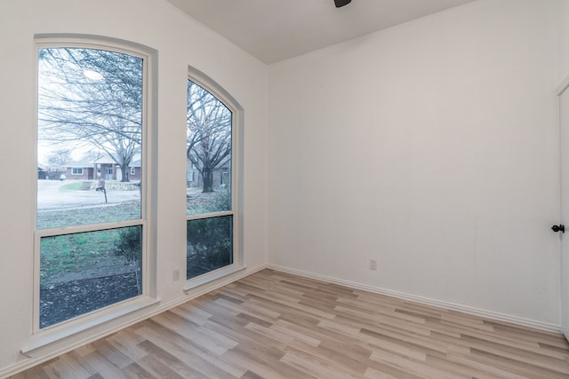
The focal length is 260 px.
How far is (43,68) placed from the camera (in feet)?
6.67

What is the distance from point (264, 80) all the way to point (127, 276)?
3.19m

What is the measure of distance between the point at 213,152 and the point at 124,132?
1096 millimetres

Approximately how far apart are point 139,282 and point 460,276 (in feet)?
10.7

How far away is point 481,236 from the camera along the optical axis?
260 cm

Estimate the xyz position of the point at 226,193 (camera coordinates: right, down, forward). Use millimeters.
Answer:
(-812, 62, 3648)

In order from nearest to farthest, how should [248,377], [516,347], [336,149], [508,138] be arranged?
[248,377], [516,347], [508,138], [336,149]

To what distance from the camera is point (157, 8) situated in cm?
260

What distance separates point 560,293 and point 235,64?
13.8 ft

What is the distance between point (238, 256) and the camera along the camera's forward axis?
3.74 m

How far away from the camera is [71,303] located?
7.13 ft

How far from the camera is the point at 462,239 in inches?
106

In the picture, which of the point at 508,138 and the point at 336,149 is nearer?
the point at 508,138

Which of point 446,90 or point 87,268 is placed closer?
point 87,268

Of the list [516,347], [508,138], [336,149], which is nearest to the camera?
[516,347]

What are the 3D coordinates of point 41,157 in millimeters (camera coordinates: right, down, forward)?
(-1874, -247, 2016)

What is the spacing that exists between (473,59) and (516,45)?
327 millimetres

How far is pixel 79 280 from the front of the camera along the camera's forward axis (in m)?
2.21

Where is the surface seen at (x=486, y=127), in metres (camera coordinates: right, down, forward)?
(1.98, -0.61, 2.56)

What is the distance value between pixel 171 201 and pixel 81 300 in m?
1.12

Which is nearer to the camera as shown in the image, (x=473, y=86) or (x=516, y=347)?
(x=516, y=347)

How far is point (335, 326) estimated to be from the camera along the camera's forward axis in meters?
2.39

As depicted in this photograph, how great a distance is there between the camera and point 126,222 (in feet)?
8.23
